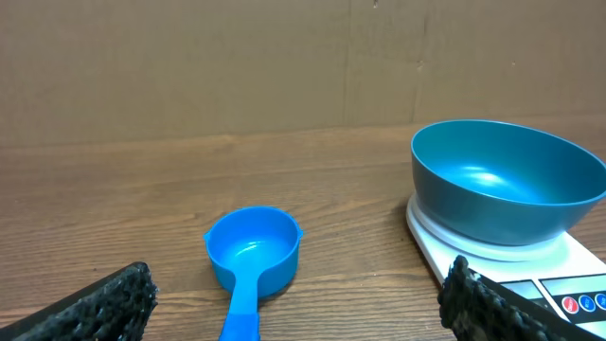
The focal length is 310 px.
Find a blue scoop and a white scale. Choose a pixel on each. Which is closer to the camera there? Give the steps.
Blue scoop: at (253, 237), depth ~ 33.1 cm
White scale: at (550, 270), depth ~ 27.9 cm
Comparison: 27.9 < 33.1
Answer: white scale
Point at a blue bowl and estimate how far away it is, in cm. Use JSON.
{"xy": [509, 184], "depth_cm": 35.5}
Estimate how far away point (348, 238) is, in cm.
35.0
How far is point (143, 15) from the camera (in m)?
0.502
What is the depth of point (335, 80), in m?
0.590
